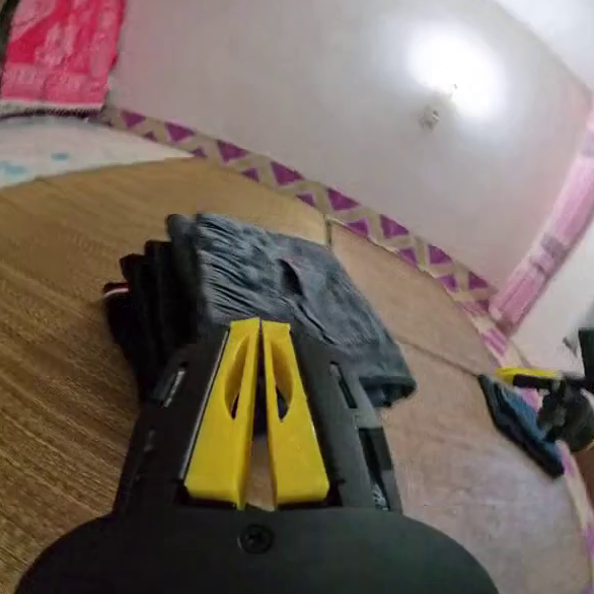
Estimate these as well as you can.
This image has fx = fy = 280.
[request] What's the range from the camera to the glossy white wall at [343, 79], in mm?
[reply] 1501
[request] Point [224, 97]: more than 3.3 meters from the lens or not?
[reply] no
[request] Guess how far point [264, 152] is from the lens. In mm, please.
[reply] 1736
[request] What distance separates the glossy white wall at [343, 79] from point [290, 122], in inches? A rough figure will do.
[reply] 17
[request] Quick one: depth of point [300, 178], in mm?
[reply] 1801
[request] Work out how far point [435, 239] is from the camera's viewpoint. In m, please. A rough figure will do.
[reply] 1.97
